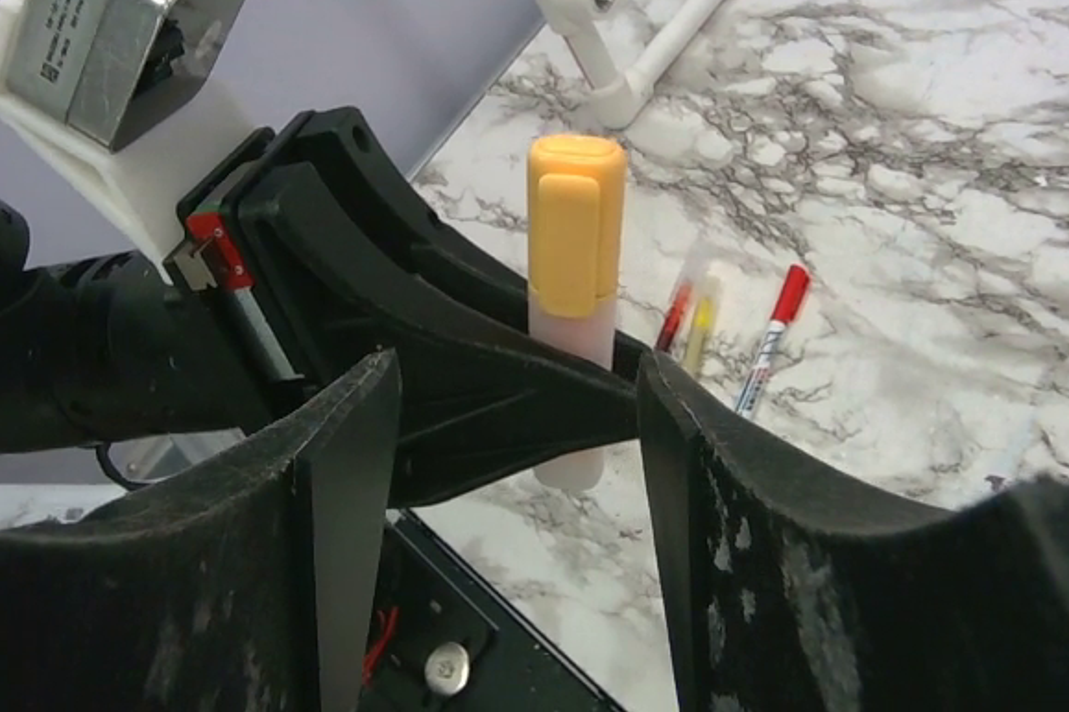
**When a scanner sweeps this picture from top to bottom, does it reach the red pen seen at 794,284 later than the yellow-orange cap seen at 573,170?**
Yes

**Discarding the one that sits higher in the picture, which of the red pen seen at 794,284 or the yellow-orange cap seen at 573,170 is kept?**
The red pen

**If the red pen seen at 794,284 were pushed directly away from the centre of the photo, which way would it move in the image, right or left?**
Right

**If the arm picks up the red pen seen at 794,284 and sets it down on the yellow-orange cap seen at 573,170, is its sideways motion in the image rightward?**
No

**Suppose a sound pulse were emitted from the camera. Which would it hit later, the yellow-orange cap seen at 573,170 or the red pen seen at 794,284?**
The red pen

